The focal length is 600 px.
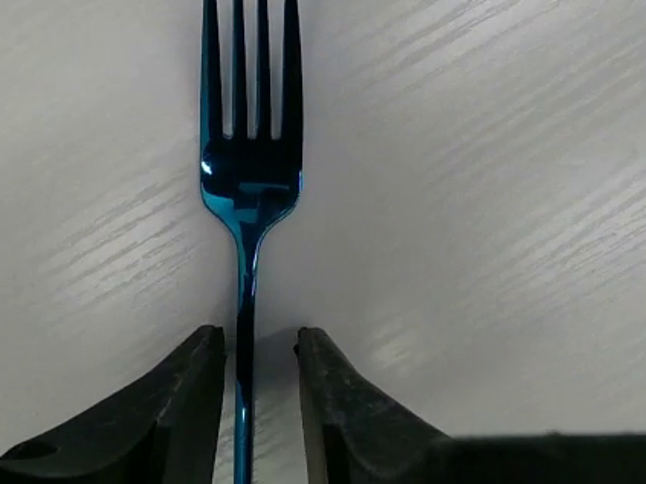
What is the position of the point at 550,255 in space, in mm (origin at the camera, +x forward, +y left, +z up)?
(140, -52, -3)

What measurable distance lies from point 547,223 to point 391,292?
1.50 inches

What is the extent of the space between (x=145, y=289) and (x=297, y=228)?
0.038 meters

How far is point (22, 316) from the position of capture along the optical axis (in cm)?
13.6

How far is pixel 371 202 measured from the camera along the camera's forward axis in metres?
0.135

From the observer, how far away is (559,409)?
0.148 meters

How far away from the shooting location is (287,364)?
14.2 cm

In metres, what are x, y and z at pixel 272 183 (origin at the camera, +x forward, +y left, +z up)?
(0.131, 0.011, 0.013)

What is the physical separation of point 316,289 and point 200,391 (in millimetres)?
38

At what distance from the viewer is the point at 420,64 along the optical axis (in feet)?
0.427

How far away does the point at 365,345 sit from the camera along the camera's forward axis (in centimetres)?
14.2

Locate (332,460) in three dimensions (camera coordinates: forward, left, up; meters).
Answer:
(0.066, -0.001, -0.024)

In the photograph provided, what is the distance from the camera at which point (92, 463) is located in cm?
6.1

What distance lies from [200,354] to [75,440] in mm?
45

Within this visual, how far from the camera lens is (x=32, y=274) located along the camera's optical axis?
0.439ft

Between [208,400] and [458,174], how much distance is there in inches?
2.88

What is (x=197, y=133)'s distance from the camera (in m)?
0.130

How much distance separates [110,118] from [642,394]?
14.1cm
